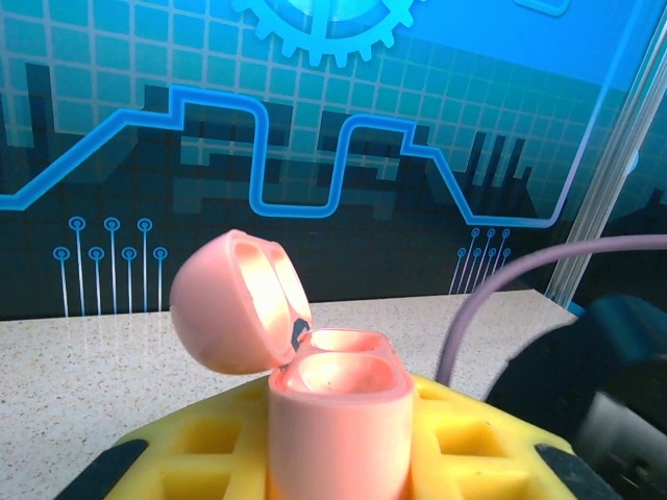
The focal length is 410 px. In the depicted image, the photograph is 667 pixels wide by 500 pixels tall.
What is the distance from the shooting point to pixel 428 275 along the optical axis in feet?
2.377

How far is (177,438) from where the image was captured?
6.2 centimetres

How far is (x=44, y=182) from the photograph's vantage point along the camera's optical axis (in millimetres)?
451

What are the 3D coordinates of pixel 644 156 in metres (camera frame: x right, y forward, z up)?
(0.558, 0.719, 0.166)

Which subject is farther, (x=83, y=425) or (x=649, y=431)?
(x=83, y=425)

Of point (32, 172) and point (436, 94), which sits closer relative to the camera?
point (32, 172)

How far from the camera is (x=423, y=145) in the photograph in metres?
0.616

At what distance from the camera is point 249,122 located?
509mm

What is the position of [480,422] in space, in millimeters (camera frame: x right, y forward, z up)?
(24, 64, -28)

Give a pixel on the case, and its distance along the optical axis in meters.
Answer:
(339, 418), 0.049 meters

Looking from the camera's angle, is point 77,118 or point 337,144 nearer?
point 77,118

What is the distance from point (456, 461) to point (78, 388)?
464 millimetres

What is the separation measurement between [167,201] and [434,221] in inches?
16.33

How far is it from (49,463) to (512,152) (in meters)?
0.728

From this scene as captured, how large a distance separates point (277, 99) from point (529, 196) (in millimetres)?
496

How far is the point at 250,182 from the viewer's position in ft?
1.771

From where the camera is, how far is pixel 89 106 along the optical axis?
0.440m

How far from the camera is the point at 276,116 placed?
0.518 metres
